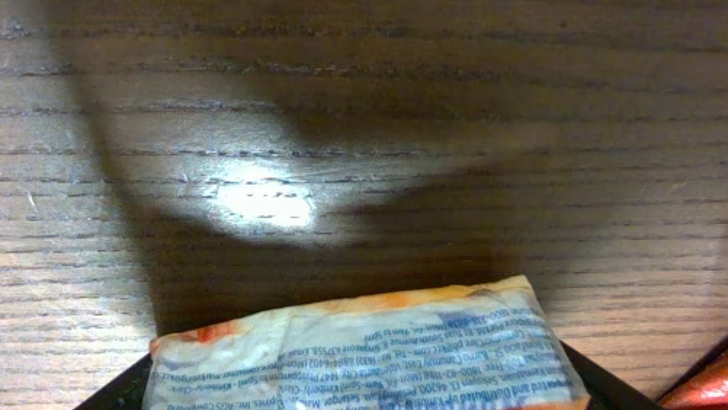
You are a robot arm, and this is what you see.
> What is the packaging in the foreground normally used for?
It is normally used to hold and protect a product.
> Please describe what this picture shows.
The picture shows a pale packet with printed text between dark gripper fingers at the bottom, over a dark wooden surface, with part of a shiny red object at the lower right.
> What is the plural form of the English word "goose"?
The plural form of "goose" is "geese".
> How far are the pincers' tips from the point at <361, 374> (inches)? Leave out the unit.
0.9
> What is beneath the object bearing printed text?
A wooden surface
